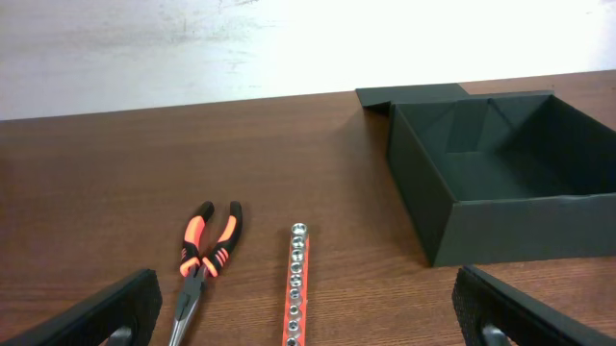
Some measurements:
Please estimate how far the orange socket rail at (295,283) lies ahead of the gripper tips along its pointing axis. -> 0.123 m.
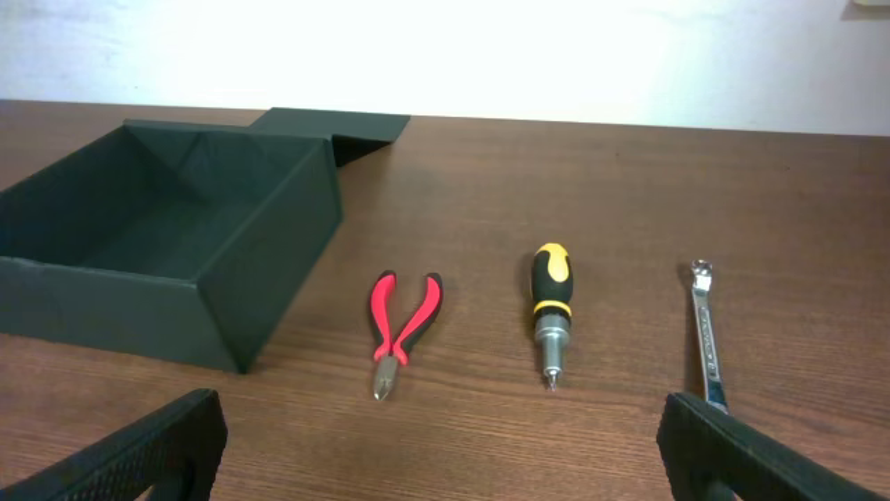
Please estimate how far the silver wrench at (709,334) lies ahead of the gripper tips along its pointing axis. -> 0.183 m.
